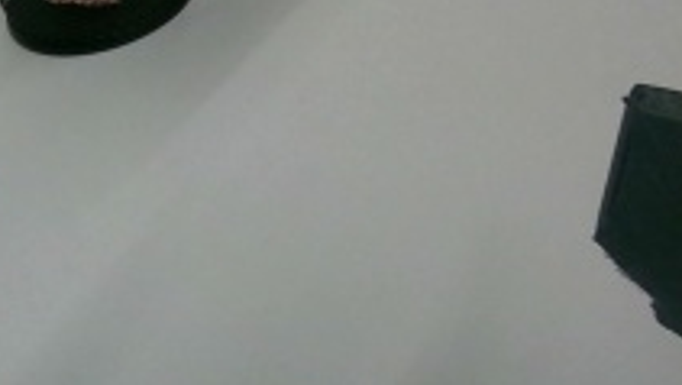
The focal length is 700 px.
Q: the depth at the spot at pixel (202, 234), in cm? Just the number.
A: 19.7
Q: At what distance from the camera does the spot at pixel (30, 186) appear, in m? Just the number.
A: 0.215
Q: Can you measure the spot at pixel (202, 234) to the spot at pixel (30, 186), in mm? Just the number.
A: 64
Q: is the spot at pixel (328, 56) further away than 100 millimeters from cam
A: yes
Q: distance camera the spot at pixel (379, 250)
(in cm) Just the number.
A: 18.9
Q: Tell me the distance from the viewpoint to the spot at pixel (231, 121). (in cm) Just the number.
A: 23.0
